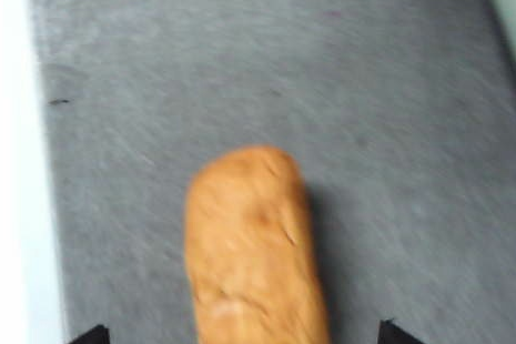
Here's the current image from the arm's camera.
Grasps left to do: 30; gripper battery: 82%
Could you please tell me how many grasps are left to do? There are 30 grasps left to do.
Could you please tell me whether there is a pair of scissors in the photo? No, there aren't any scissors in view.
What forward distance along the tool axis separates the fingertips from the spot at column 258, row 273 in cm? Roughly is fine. Approximately 5 centimetres
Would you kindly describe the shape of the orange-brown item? It is long, with a rounded end and fairly straight sides.
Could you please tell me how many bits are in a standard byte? Eight bits
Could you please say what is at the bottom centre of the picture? It is an orange-brown, elongated object that looks a bit like a bread roll or a small loaf.
